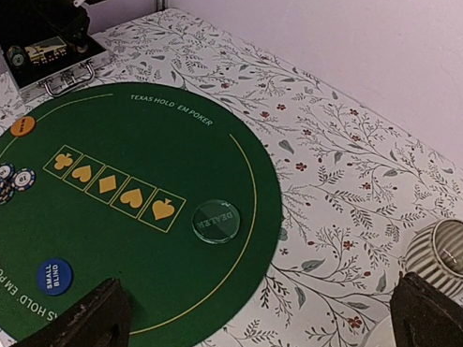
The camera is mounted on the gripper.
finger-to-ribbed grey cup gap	38 centimetres.
